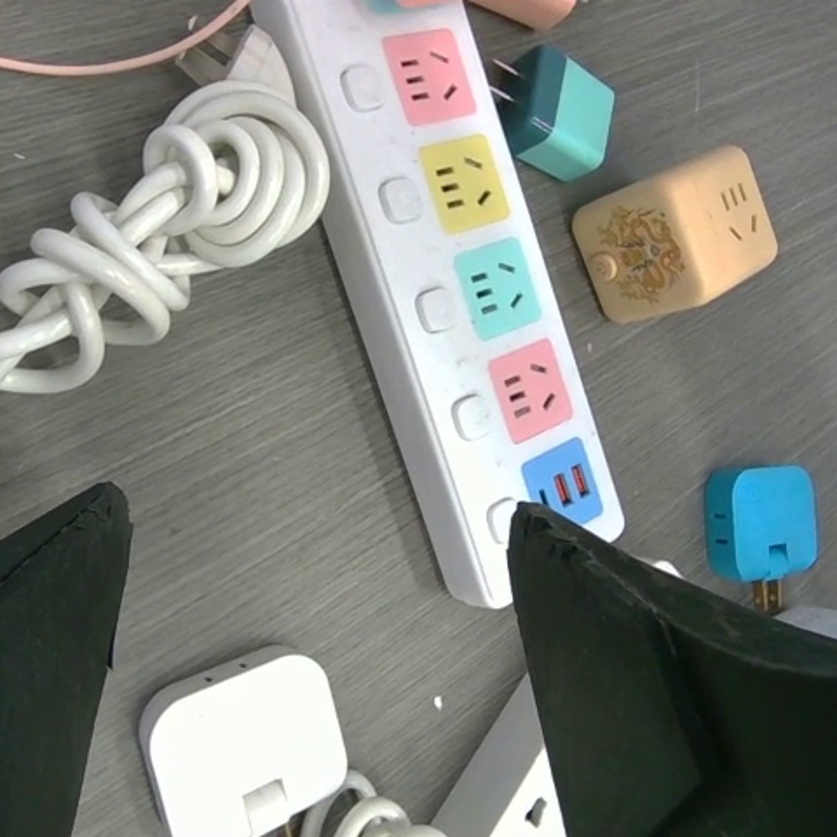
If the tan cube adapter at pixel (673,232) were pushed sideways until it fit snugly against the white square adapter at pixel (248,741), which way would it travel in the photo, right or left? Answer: left
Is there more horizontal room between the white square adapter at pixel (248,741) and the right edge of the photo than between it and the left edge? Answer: yes
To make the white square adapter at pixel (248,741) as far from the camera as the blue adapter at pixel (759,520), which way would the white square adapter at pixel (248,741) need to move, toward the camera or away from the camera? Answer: away from the camera
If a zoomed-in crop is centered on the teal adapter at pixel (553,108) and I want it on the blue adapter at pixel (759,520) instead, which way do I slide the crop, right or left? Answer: right
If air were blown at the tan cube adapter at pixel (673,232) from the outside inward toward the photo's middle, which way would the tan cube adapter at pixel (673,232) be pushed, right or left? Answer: left
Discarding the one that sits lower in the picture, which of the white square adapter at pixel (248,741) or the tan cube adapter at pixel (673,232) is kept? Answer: the tan cube adapter
